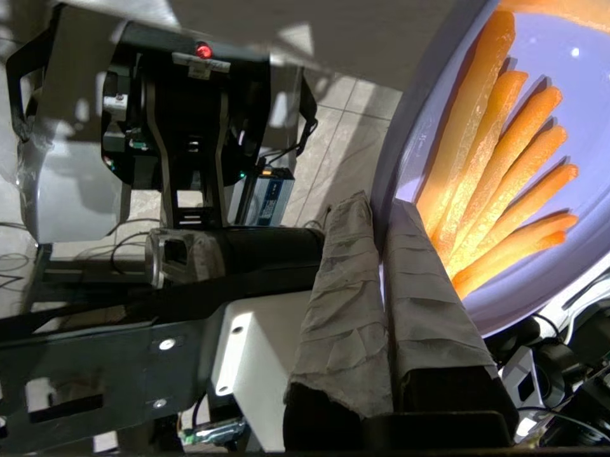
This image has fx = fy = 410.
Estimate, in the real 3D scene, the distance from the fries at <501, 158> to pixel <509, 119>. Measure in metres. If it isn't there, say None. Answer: 0.014 meters.
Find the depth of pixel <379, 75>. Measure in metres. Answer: 0.256 meters.
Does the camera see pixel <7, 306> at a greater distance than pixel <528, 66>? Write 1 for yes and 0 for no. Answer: 1
